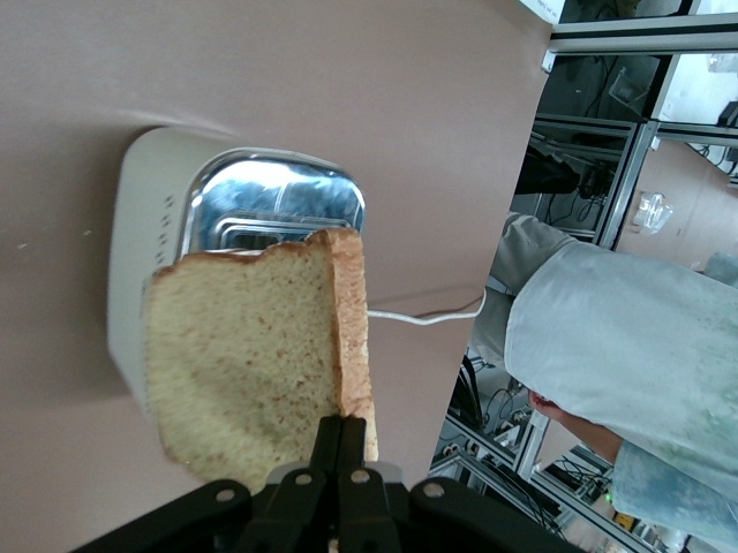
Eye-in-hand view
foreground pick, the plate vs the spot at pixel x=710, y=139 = Plate not found.
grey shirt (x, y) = x=623, y=347
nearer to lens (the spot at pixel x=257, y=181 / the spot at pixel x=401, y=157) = The spot at pixel x=257, y=181.
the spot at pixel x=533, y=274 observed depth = 104.4 cm.
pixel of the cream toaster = x=140, y=265
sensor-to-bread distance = 17.6 cm.
